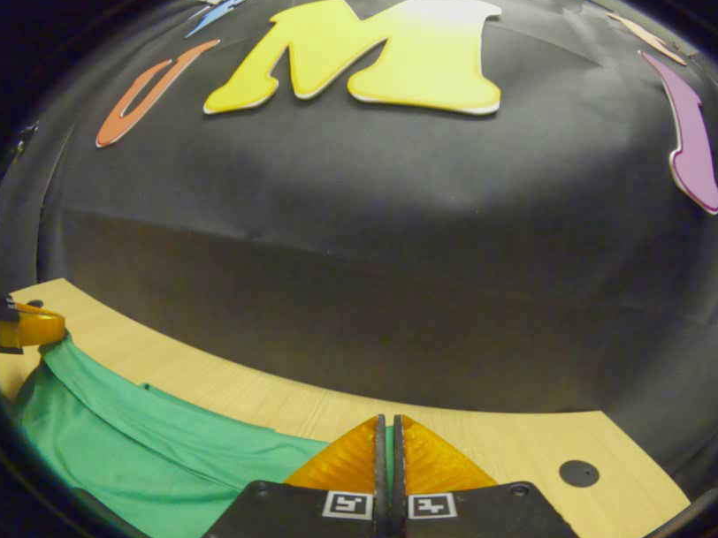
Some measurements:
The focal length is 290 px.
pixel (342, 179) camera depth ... 22.6 cm.
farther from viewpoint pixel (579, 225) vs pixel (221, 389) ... Pixel (221, 389).
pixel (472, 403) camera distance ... 26.2 cm.
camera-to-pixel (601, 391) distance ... 22.4 cm.
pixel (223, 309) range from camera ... 27.7 cm.
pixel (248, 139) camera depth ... 24.5 cm.
